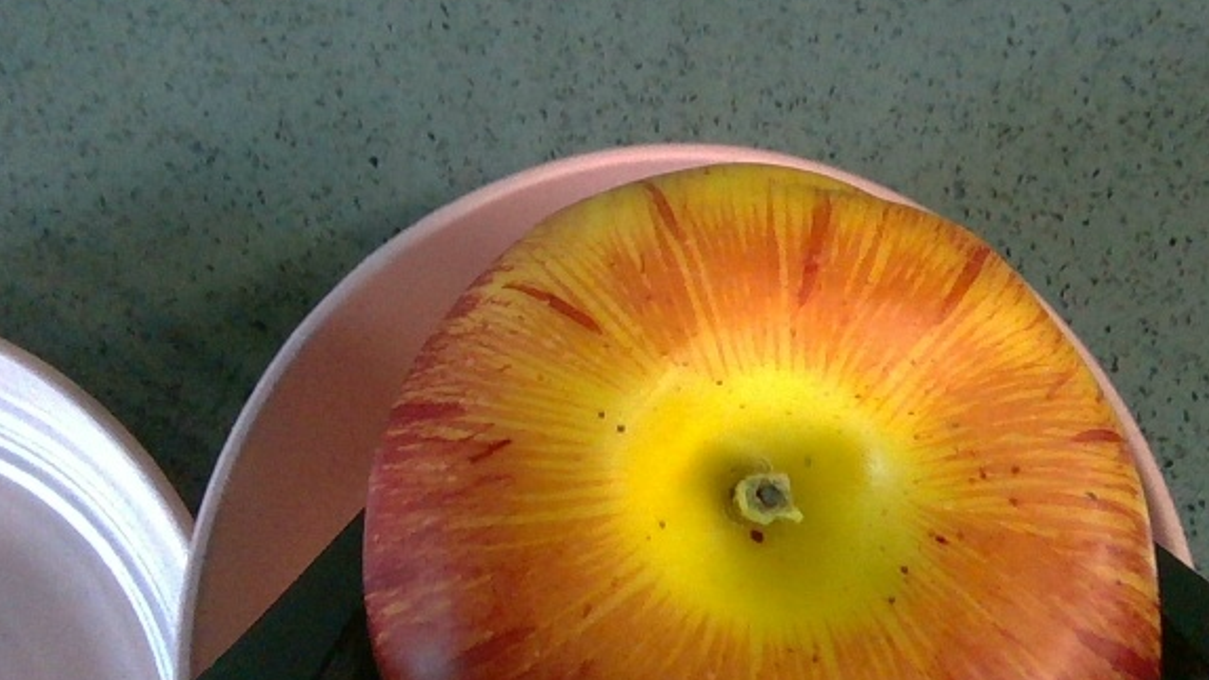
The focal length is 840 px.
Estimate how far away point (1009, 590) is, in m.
0.062
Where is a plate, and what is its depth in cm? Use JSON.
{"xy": [291, 472], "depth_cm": 11.6}
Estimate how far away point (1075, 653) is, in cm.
6.1
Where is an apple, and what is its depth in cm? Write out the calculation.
Location: (755, 483)
Edge pixels: (373, 470), (1134, 470)
Apparent size = 1134 - 373 = 761 px
True size ≈ 6.3 cm
Depth = focal length * true size / apparent size = 840 * 6.3 / 761 = 7.0 cm
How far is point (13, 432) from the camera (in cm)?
14.7
